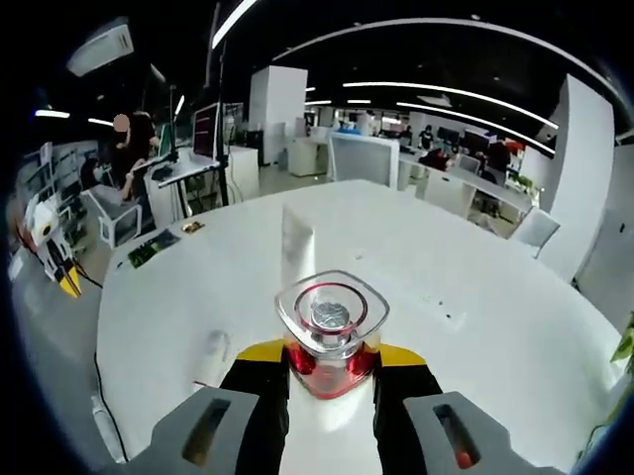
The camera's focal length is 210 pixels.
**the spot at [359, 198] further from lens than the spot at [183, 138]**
No.

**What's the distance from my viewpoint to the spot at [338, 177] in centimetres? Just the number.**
128.8

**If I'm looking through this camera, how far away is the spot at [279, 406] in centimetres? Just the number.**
6.0

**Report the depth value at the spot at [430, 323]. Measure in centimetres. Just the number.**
31.2

